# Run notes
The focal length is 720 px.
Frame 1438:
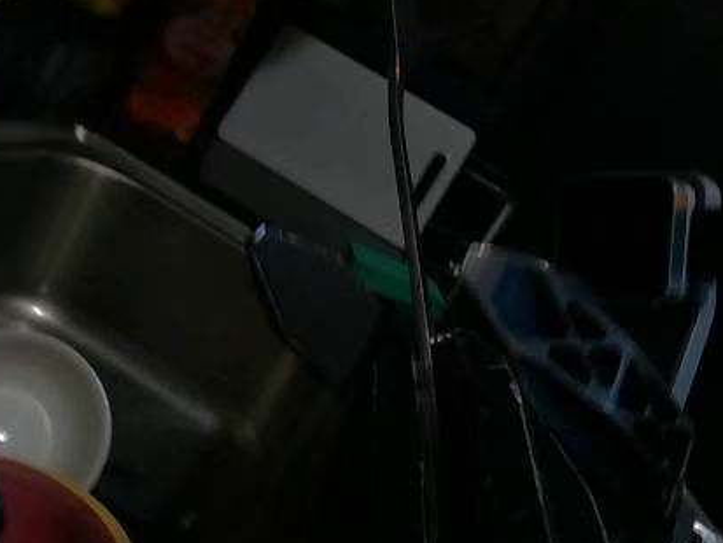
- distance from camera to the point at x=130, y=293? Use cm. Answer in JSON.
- {"value_cm": 69.8}
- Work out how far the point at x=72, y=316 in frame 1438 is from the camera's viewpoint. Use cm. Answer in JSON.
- {"value_cm": 69.4}
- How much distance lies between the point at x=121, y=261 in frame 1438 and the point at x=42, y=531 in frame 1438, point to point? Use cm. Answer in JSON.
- {"value_cm": 29.0}
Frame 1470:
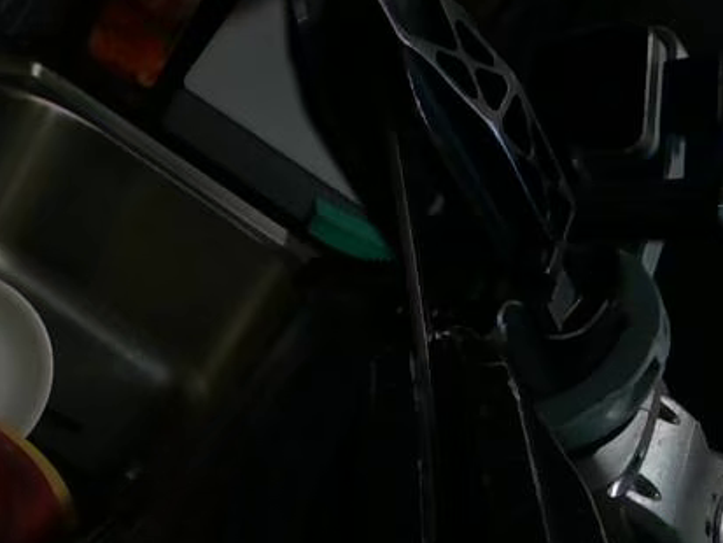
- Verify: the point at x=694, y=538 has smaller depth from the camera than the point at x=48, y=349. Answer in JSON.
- {"value": true}
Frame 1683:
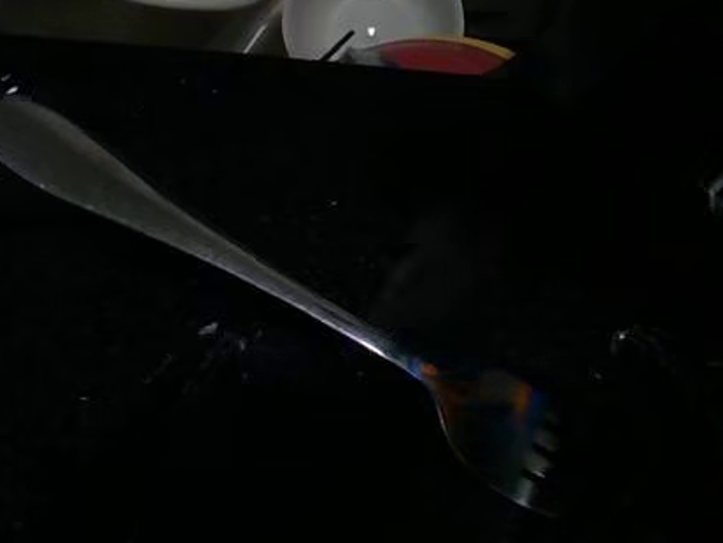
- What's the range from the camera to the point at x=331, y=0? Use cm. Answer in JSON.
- {"value_cm": 56.8}
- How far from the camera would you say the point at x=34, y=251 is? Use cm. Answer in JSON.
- {"value_cm": 21.5}
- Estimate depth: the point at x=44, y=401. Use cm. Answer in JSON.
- {"value_cm": 18.1}
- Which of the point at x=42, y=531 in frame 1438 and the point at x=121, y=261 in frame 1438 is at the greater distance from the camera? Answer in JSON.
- {"value": "point at x=121, y=261 in frame 1438"}
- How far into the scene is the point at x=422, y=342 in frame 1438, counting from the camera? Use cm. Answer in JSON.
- {"value_cm": 9.6}
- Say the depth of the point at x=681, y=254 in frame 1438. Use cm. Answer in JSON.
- {"value_cm": 18.0}
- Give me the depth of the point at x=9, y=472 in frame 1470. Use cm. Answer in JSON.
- {"value_cm": 45.8}
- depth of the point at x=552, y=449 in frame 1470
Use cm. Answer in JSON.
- {"value_cm": 7.6}
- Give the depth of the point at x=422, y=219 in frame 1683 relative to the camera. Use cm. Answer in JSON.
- {"value_cm": 19.5}
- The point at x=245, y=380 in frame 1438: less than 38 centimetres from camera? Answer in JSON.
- {"value": false}
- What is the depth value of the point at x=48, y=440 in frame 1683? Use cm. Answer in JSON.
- {"value_cm": 17.3}
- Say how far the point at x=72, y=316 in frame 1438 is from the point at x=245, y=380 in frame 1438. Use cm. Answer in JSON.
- {"value_cm": 18.1}
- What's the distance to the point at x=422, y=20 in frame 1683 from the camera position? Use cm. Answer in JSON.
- {"value_cm": 56.9}
